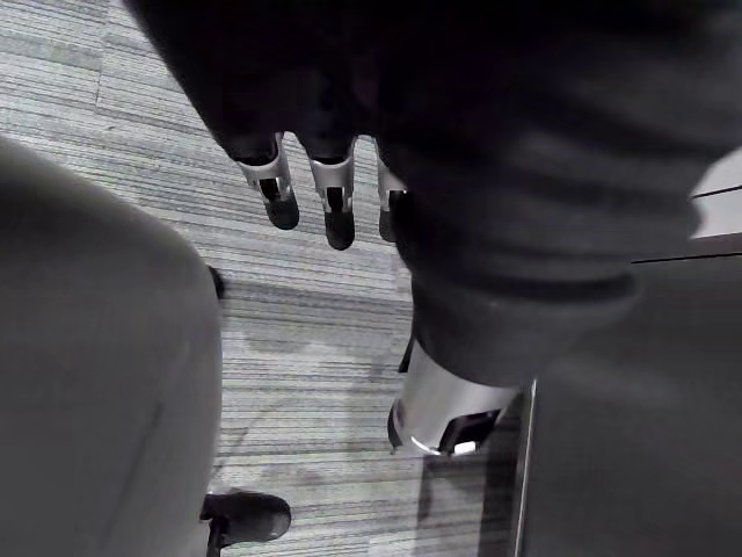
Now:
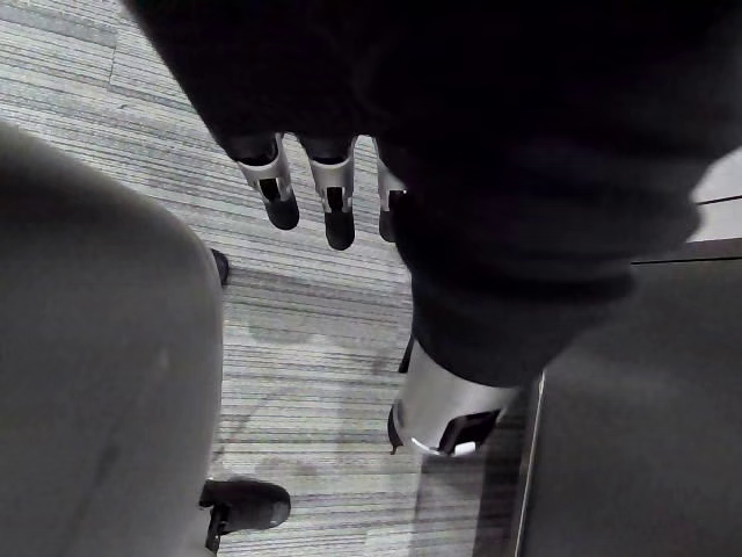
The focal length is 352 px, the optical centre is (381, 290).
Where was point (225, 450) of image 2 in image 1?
[224, 464]
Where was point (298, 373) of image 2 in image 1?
[294, 383]
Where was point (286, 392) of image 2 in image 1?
[283, 403]
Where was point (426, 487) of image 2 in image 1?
[426, 493]
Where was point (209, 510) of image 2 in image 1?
[208, 522]
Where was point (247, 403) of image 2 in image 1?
[245, 415]
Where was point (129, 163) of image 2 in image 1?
[118, 183]
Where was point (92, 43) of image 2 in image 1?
[77, 67]
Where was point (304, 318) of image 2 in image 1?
[297, 328]
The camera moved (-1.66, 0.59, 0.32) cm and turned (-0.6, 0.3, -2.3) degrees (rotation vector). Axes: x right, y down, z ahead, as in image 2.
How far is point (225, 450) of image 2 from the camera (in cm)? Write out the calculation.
Match in image 1: (224, 464)
Lens distortion: small
Corrected for the turn = (224, 464) rotated by (0.6, -0.3, 2.3) degrees = (216, 453)
Shift in x = 216 - 225 = -9 px, too small to triangulate
Depth by eye ≈ 54.5 cm
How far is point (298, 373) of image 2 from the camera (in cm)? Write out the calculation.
Match in image 1: (294, 383)
Lens distortion: small
Corrected for the turn = (294, 383) rotated by (0.6, -0.3, 2.3) degrees = (289, 376)
Shift in x = 289 - 298 = -9 px, too small to triangulate
Depth by eye ≈ 57.0 cm
